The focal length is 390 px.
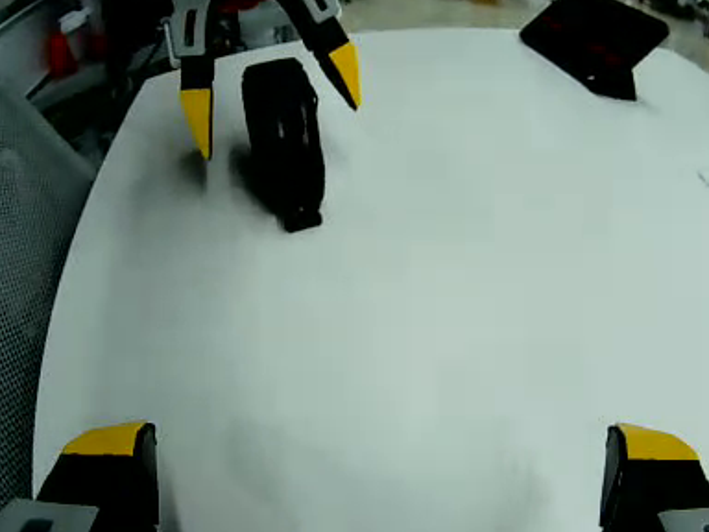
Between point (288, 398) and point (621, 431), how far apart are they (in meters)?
0.14

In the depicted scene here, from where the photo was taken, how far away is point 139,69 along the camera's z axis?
0.86 meters

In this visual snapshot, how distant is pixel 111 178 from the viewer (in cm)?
30.1

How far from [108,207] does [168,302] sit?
128 mm

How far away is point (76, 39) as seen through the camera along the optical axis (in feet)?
2.67

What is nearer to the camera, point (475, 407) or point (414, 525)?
point (414, 525)

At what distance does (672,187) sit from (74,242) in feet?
1.65

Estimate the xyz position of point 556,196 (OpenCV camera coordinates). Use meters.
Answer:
(0.147, -0.049, 0.254)

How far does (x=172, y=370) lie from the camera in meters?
0.18

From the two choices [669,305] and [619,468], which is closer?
[619,468]

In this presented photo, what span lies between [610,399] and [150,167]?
1.231 ft

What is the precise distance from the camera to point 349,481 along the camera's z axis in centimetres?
14.8

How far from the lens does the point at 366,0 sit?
2949 mm

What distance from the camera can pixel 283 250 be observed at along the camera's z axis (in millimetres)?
229

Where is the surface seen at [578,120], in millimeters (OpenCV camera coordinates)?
(225, -143, 326)

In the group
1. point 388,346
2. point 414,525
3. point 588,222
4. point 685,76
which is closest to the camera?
point 414,525

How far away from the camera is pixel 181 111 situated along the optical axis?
375mm

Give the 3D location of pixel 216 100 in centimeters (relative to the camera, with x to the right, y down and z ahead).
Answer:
(-15.4, -17.7, 38.3)

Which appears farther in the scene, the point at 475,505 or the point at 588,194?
the point at 588,194

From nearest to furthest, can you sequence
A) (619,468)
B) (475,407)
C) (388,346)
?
1. (619,468)
2. (475,407)
3. (388,346)

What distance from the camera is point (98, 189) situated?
29.2 centimetres

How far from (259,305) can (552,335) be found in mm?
157

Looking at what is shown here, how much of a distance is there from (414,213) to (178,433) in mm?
187
